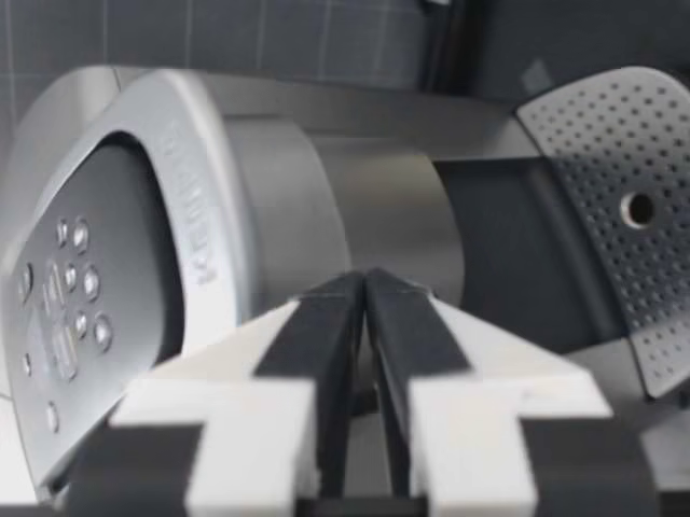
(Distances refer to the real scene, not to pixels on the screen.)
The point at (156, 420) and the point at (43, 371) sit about 21.1 cm from each other.
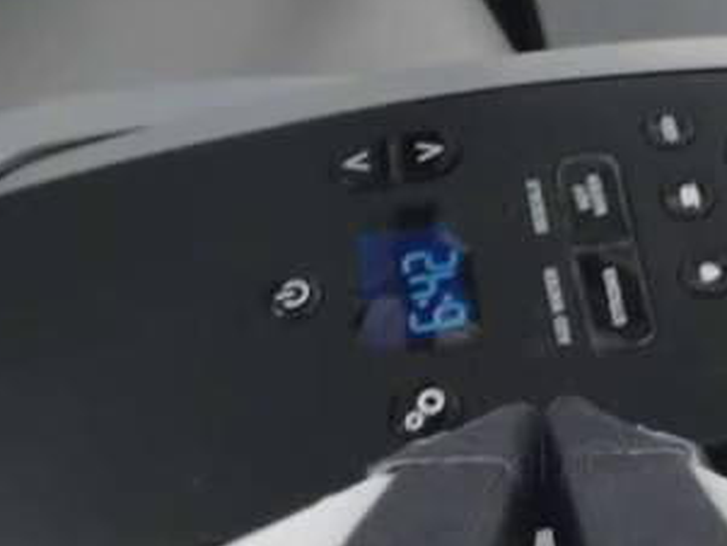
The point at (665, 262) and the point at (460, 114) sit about 4.7 cm from each other.
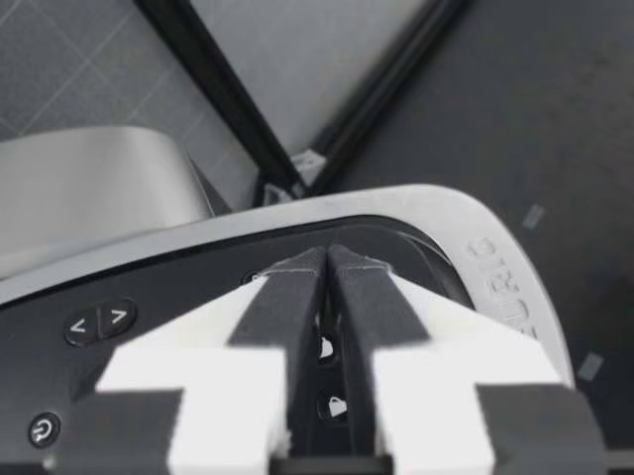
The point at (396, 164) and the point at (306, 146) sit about 7.2 cm from each other.
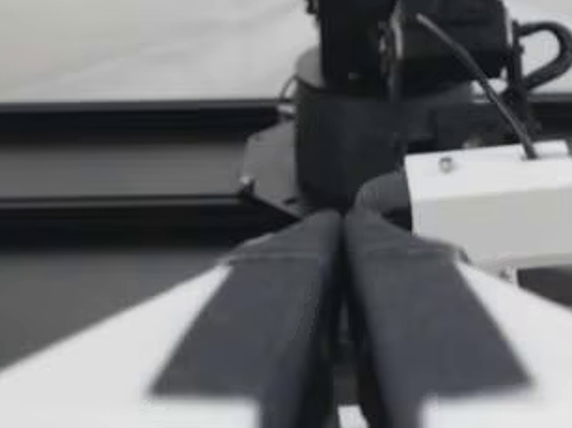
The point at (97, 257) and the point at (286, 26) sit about 28.6 cm from each other.
